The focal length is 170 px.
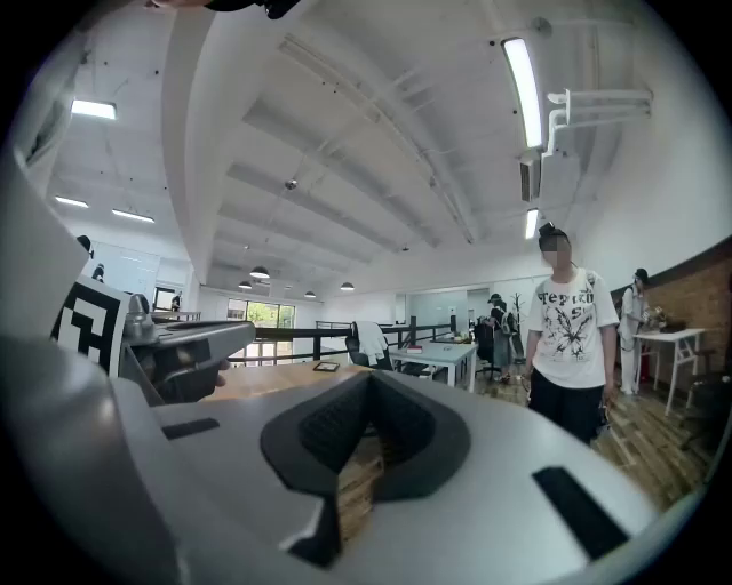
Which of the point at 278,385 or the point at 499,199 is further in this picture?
the point at 499,199

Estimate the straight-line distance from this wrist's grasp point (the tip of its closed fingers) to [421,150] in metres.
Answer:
2.83

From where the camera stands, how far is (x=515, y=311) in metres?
3.62

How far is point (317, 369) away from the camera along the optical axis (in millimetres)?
1073

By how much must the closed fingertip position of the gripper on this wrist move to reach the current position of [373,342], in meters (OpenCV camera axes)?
(0.021, 0.471, 1.509)

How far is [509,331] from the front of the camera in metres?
2.37

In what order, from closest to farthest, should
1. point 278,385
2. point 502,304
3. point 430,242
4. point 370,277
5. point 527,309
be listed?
point 278,385 → point 502,304 → point 527,309 → point 430,242 → point 370,277

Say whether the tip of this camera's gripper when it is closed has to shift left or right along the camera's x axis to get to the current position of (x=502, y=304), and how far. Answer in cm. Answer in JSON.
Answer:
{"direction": "right", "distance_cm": 241.3}

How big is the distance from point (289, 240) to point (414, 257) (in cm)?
414.2

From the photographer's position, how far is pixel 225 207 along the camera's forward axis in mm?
3393

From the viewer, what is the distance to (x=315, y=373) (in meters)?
1.01

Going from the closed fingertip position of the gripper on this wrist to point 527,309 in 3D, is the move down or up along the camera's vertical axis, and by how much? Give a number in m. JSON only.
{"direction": "down", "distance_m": 0.471}

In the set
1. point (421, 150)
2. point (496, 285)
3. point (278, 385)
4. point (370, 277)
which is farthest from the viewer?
point (370, 277)

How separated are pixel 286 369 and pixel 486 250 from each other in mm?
5325

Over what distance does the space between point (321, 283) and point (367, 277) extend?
197.8cm

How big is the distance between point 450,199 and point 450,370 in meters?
2.96

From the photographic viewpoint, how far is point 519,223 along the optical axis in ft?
10.78

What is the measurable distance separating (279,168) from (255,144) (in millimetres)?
640

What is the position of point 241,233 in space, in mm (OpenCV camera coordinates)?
(-3999, -1676, 4427)

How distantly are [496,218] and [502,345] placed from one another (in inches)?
114.11

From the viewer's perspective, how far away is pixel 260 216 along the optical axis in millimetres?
3960

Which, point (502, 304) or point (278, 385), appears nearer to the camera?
point (278, 385)

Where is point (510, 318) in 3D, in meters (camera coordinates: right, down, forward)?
(2.394, 0.523, 2.481)

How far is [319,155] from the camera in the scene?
88.57 inches

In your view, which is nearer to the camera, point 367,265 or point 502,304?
point 502,304

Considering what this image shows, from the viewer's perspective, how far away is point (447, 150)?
1.99 metres

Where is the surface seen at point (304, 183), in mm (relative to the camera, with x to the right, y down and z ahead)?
(-1348, -2105, 3015)
